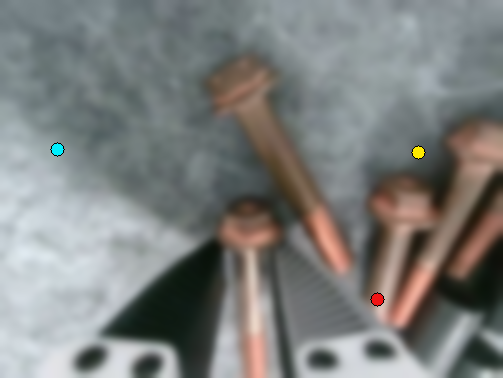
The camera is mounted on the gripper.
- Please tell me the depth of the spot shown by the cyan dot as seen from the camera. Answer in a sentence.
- From the lens, the spot shown by the cyan dot is about 3.9 inches away.
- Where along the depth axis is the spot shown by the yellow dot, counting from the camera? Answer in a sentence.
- The range from the camera to the spot shown by the yellow dot is 3.7 inches.
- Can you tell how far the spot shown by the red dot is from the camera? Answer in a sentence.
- Measured from the camera, the spot shown by the red dot is 4.3 inches away.
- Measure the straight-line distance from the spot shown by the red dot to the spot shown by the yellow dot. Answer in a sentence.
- As the crow flies, the spot shown by the red dot to the spot shown by the yellow dot is 1.8 inches.
